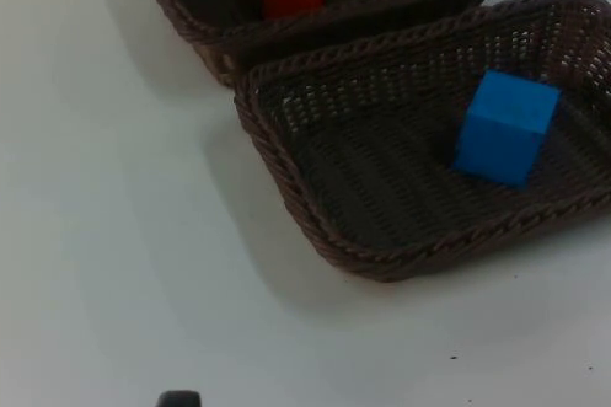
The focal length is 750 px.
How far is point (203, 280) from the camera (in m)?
0.487
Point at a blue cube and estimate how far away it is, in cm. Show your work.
Pixel: (510, 111)
Edge pixels: (488, 178), (521, 79)
Size in the image = √((521 - 488)² + (178 - 79)²) = 104 px
True size ≈ 6.8 cm
Depth = focal length · true size / size in the image = 750 · 6.8 / 104 = 49.0 cm
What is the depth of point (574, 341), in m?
0.452
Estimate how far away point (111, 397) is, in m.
0.435
